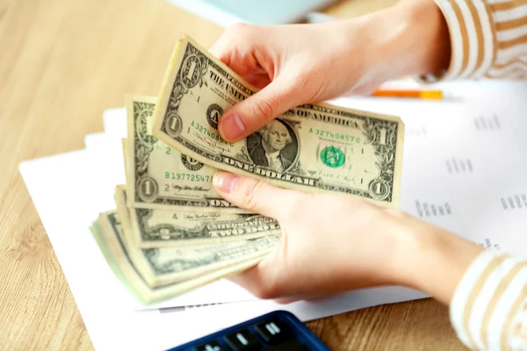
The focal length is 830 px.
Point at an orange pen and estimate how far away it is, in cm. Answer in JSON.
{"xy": [408, 94], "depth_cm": 58.5}
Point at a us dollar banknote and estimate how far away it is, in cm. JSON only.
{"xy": [284, 139], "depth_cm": 51.0}
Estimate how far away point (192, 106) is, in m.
0.481
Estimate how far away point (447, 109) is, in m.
0.580
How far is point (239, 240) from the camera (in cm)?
45.9
